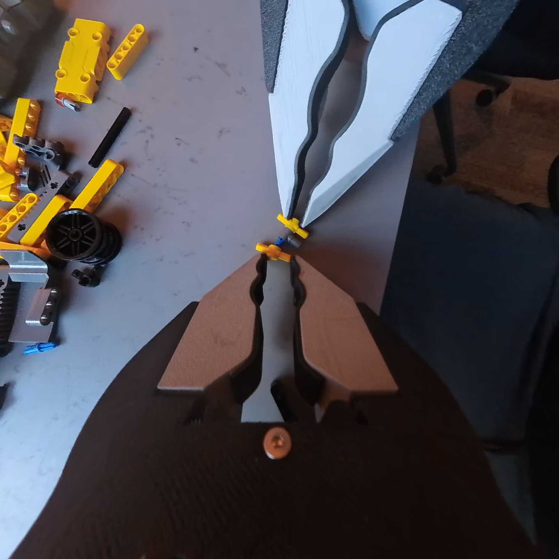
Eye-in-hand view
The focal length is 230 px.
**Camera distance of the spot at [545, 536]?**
~20.1 cm

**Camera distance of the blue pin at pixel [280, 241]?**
~15.3 cm

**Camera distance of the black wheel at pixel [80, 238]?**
~13.6 cm

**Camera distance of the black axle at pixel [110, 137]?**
~15.7 cm

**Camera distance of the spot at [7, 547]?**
~13.3 cm

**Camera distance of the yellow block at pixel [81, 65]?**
~15.9 cm

